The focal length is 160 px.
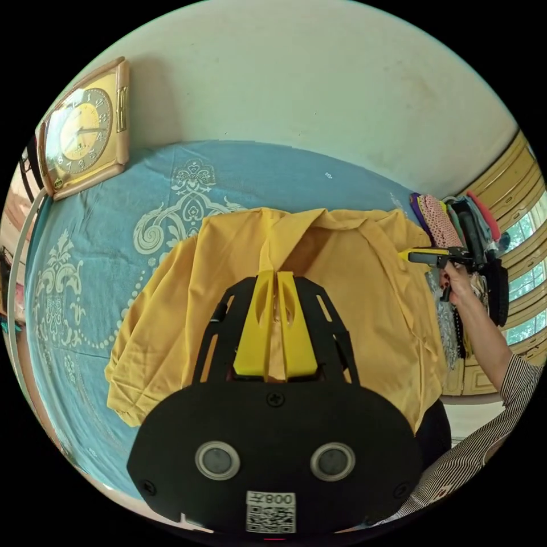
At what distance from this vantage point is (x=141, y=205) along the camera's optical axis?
0.285 m

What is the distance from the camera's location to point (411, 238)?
53.1 cm

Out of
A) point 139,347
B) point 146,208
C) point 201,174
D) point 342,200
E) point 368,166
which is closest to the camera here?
point 139,347

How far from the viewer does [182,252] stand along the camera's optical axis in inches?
10.37

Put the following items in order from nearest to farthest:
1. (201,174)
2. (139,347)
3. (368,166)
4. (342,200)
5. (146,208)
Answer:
(139,347) → (146,208) → (201,174) → (342,200) → (368,166)

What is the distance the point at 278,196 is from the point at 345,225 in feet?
0.623

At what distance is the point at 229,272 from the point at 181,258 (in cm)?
9.4

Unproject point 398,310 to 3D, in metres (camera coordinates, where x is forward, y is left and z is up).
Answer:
(0.385, -0.366, -0.093)

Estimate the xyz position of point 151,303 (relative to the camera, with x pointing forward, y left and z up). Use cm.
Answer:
(22.3, 20.9, -4.3)

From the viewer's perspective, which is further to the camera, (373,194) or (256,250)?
(373,194)

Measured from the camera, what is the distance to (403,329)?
1.210 ft

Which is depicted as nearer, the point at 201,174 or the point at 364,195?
the point at 201,174

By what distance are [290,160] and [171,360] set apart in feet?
2.059

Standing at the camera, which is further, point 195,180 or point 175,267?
point 195,180

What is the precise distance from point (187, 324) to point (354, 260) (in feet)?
1.300

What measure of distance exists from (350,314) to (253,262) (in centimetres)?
24.6

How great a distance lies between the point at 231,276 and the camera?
11.09 inches

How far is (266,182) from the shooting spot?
0.395 metres

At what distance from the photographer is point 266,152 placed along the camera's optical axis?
1.452ft

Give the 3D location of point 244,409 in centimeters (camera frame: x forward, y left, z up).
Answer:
(4.4, 1.1, -4.5)

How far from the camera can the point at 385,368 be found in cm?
31.8

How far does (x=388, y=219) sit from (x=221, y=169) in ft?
1.912

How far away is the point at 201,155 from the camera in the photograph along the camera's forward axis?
374mm
